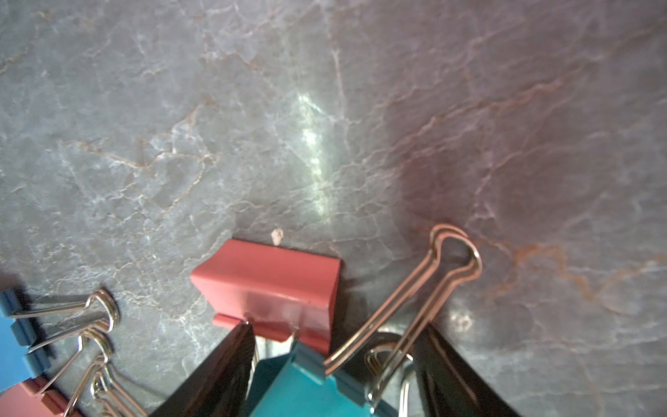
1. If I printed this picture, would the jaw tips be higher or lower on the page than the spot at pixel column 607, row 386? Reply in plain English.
In the picture, the jaw tips appear higher than the spot at pixel column 607, row 386.
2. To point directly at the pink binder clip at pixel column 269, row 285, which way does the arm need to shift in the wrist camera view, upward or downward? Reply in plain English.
Up.
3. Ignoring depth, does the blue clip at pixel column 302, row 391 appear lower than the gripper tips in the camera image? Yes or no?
Yes.
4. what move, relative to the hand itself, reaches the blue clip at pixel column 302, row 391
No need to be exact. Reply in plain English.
Should be 10 mm to the left, 1 mm down and 17 mm back.
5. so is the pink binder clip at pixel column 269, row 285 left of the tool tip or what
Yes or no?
yes
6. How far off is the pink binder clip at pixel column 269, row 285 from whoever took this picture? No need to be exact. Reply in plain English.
Looks like 82 mm.
